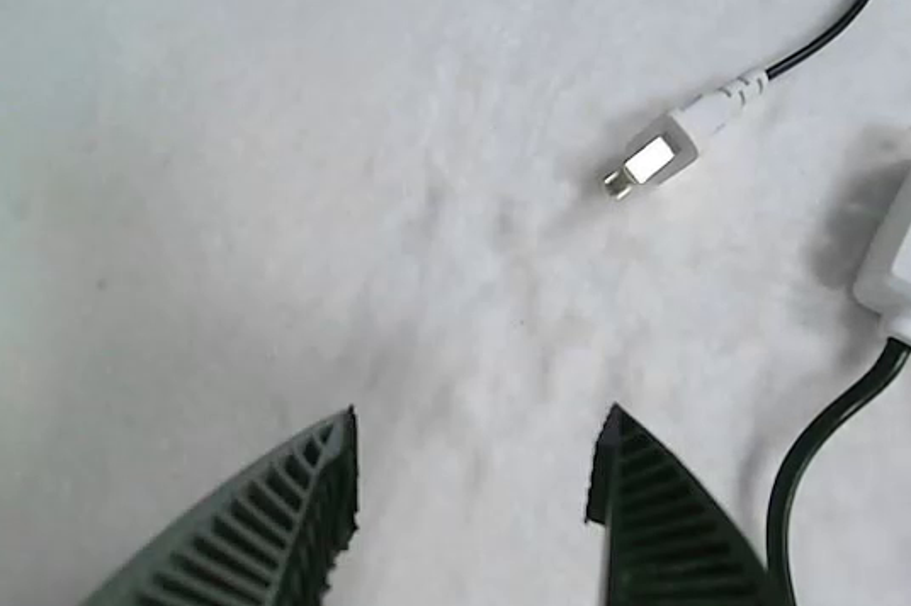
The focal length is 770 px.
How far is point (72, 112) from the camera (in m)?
0.202
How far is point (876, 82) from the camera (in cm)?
18.3
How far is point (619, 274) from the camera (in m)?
0.176
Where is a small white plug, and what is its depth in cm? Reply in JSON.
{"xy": [670, 143], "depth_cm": 16.9}
